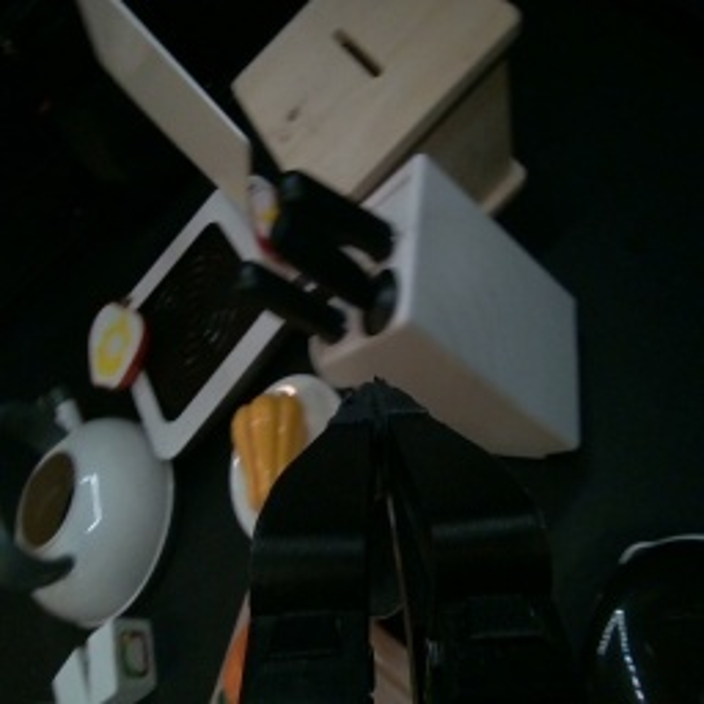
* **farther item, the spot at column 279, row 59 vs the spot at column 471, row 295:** the spot at column 279, row 59
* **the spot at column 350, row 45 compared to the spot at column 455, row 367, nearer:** the spot at column 455, row 367
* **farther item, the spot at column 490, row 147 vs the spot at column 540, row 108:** the spot at column 540, row 108
